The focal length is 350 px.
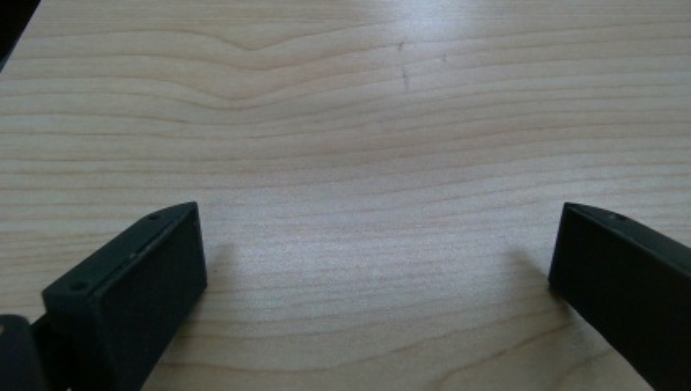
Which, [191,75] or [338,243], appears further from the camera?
[191,75]

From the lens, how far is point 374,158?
0.117 meters

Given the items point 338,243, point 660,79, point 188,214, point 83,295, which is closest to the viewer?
point 83,295

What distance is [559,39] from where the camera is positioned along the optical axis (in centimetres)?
14.1

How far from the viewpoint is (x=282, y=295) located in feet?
0.318

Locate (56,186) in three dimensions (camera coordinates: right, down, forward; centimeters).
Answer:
(-9.2, -0.3, 11.2)

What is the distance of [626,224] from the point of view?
7.2 centimetres

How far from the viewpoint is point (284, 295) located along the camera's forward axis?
0.097 m

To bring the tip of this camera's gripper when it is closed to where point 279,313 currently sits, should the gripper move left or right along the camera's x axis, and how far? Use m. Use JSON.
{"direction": "left", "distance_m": 0.028}

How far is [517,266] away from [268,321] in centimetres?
7.2

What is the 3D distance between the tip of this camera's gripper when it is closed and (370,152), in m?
0.022

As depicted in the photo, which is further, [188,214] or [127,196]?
[127,196]

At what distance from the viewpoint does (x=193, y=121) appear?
12.3 cm

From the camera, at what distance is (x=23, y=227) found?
0.346ft

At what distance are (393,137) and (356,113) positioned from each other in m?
0.016

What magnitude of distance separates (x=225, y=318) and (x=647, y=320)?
9.3 centimetres

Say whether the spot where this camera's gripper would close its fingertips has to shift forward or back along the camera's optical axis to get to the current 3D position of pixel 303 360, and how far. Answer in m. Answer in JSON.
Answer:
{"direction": "back", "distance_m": 0.023}

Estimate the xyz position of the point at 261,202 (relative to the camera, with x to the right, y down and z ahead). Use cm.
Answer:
(-2.5, 0.3, 10.9)

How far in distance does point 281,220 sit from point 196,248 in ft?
0.099

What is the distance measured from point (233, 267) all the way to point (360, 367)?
0.044 metres

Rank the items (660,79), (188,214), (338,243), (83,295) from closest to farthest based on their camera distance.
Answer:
1. (83,295)
2. (188,214)
3. (338,243)
4. (660,79)

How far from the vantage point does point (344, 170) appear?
115 mm

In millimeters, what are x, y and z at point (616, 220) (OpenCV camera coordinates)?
(57, 5, 73)

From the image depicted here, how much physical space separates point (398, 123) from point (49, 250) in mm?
115

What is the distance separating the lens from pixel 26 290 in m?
0.097

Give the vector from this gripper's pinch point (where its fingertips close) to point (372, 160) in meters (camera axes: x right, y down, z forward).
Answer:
(-0.001, -0.018, 0.004)

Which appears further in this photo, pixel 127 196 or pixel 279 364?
pixel 127 196
